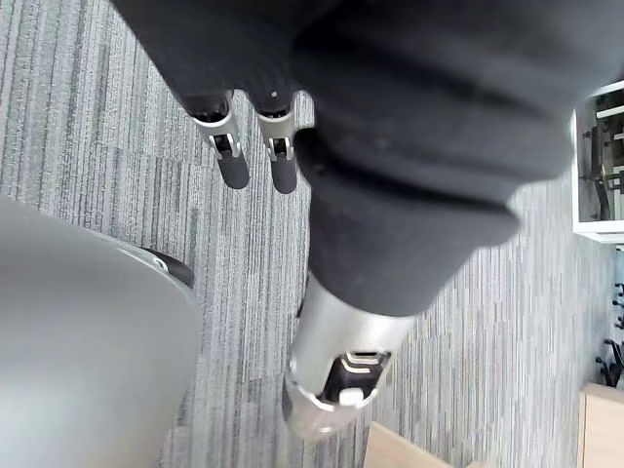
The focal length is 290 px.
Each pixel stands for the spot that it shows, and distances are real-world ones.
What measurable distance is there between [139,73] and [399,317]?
676mm

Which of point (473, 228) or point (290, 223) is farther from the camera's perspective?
point (290, 223)

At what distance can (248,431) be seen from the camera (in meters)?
0.67

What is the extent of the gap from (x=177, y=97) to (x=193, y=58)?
1.46 inches

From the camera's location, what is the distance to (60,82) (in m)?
0.47

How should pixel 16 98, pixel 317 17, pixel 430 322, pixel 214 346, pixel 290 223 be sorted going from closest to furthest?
pixel 317 17 < pixel 16 98 < pixel 214 346 < pixel 290 223 < pixel 430 322

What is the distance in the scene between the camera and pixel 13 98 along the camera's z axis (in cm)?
43.8

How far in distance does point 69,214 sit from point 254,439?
59.5 cm

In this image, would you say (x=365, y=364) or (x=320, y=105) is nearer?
(x=320, y=105)

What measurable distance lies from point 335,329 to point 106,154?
606 millimetres

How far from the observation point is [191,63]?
77 mm

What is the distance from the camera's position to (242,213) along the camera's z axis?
670 mm

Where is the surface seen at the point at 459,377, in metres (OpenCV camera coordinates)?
(0.607, 0.594, 1.287)

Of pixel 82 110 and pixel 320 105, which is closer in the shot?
pixel 320 105

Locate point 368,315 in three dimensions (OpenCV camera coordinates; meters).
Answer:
(0.011, 0.017, 0.068)

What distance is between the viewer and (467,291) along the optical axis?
4.357ft

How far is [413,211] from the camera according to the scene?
1.97 inches

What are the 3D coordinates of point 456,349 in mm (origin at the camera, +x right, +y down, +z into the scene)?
(583, 462, 1264)

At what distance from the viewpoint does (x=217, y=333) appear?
0.63 meters

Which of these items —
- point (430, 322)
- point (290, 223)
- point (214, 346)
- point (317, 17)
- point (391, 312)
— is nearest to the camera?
point (317, 17)

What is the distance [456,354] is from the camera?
126.4cm

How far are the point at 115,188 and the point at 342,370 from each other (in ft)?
1.93

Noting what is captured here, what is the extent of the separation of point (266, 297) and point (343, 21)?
27.50 inches
